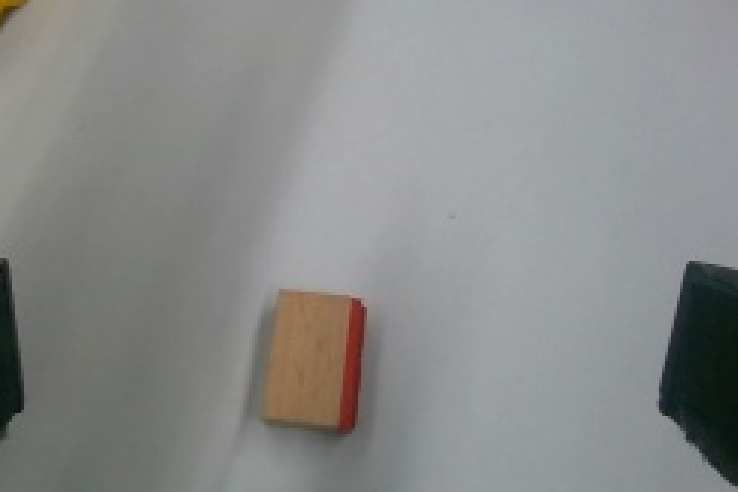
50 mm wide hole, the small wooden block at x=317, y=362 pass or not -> Yes.
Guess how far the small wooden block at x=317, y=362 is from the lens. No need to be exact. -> Around 177 mm.
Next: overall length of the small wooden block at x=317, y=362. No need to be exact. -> Around 36 mm.
